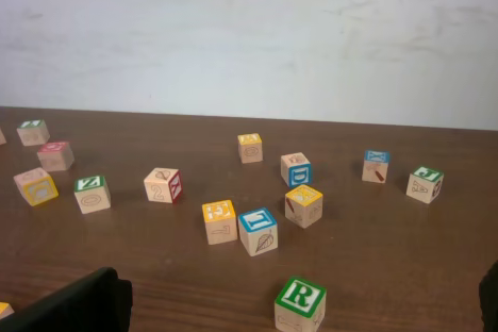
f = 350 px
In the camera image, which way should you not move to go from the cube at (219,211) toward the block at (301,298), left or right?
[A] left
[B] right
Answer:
A
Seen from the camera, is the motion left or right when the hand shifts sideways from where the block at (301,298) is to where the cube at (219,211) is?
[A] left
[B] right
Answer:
A
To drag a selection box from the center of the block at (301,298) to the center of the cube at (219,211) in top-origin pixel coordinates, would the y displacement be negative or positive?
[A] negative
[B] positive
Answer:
A
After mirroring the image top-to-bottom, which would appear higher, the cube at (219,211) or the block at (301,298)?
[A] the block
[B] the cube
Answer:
A
